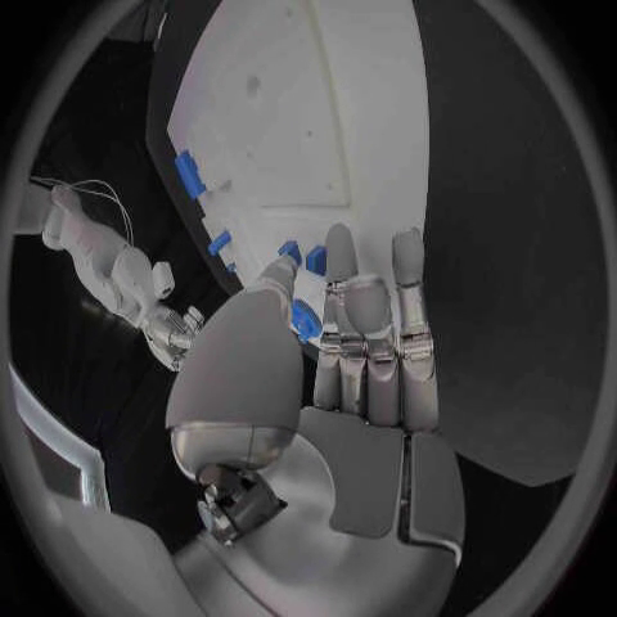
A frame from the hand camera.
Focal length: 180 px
What is the depth value of point (x=248, y=131)?
Answer:
Around 11.2 cm.
Depth check: which is nearer the camera, point (x=275, y=232) or point (x=370, y=158)?
Answer:
Point (x=370, y=158).
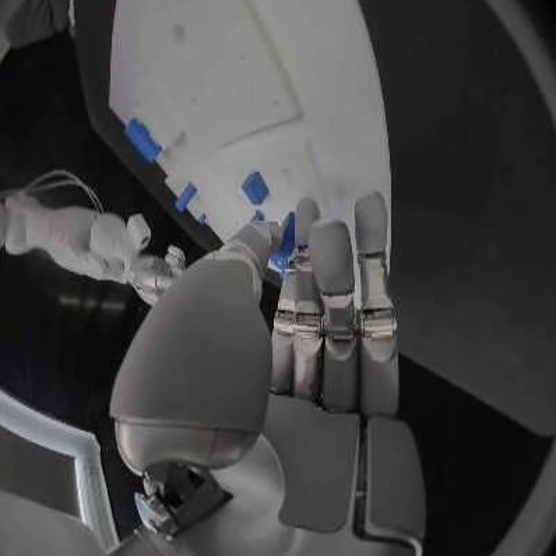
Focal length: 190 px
What is the depth value of point (x=301, y=154)?
Answer:
Around 13.3 cm.
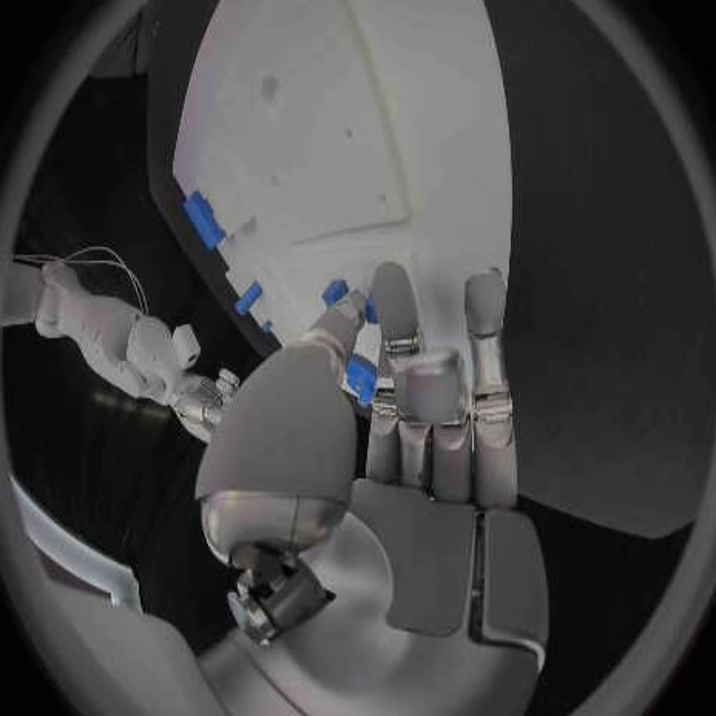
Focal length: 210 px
What is the depth value of point (x=361, y=219)?
Answer:
Around 11.0 cm.
